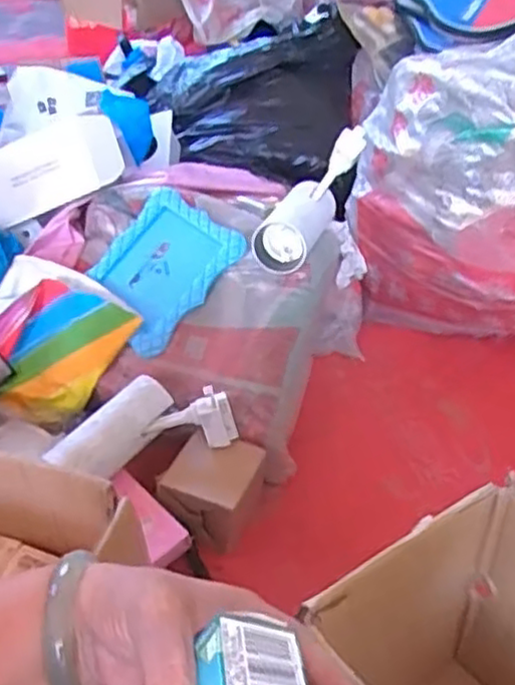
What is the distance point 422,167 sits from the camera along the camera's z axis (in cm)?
108.3

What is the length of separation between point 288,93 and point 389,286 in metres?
0.46

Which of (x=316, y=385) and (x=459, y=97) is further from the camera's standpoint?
(x=316, y=385)

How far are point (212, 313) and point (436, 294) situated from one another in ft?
1.27

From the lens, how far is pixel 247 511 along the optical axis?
0.93 metres

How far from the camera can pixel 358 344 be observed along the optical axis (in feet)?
4.34

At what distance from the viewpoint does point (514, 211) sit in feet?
3.55

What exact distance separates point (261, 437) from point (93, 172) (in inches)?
18.94

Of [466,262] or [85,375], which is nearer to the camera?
[85,375]

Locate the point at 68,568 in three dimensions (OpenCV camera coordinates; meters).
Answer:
(-0.096, 0.115, 0.367)

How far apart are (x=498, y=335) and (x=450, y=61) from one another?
45.7 cm

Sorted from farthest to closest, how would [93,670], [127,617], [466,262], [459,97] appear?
[466,262] > [459,97] > [93,670] > [127,617]

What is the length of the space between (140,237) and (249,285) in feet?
0.61

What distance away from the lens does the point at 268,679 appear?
28.4cm

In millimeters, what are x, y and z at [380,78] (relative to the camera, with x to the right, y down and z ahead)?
(232, -496, 1386)

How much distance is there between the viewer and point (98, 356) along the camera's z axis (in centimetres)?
103.7

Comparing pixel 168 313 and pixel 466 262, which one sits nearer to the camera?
pixel 168 313

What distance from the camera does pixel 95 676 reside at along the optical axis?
0.35m

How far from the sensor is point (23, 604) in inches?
13.88

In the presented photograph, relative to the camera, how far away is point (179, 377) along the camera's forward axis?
101.6cm

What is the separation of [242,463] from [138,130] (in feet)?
2.31

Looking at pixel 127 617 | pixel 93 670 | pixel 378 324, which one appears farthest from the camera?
pixel 378 324

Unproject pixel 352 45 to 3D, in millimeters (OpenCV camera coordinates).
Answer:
(188, -588, 1459)
